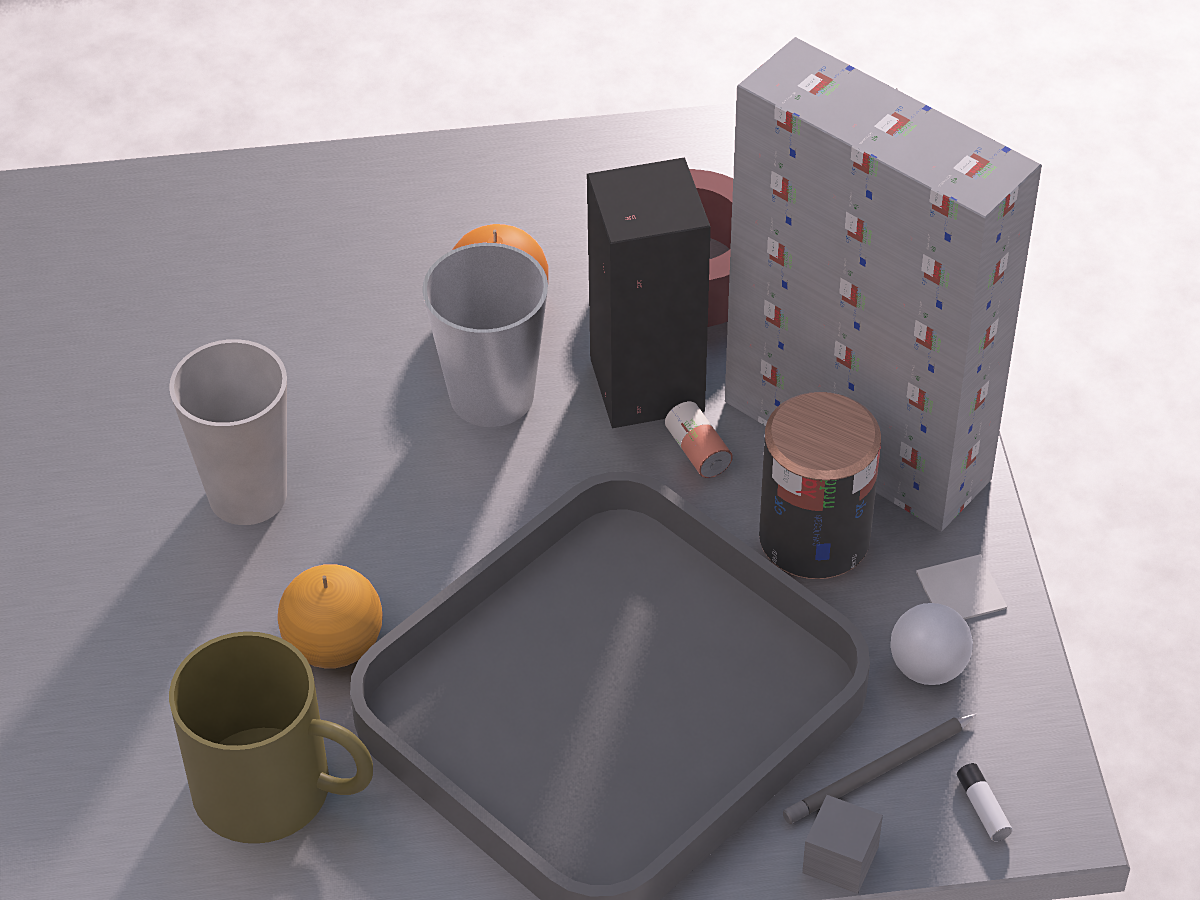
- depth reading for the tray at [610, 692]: 1.67 meters
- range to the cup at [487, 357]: 1.75 meters
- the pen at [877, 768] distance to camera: 1.62 meters
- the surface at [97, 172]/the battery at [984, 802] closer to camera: the battery at [984, 802]
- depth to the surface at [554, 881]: 1.54 meters
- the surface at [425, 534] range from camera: 1.76 meters
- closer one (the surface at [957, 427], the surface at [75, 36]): the surface at [957, 427]
